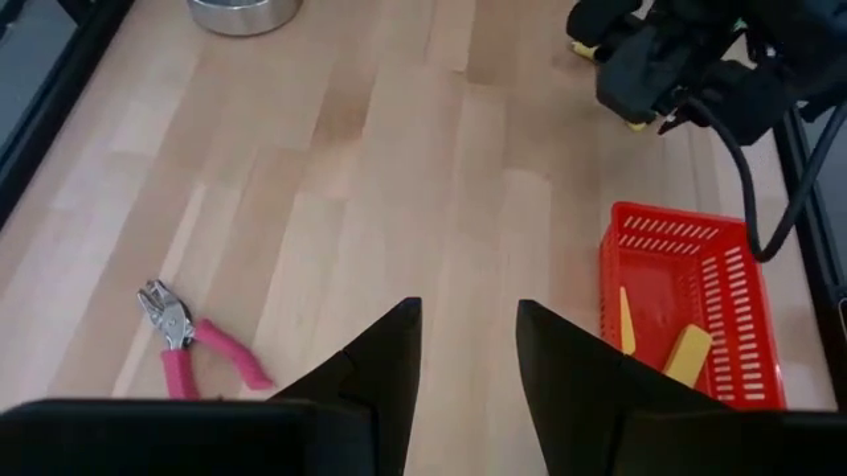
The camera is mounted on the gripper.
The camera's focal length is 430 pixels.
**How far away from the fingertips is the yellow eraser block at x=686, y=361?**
31.5 centimeters.

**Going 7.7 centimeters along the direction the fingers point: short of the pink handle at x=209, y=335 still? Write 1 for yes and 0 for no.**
1

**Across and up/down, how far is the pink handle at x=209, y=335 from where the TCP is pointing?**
18.0 centimeters to the left, then 12.5 centimeters down.

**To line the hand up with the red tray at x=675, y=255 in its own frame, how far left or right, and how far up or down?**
21.4 centimeters to the right, then 8.8 centimeters down.

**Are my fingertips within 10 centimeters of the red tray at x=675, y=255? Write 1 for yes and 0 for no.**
0

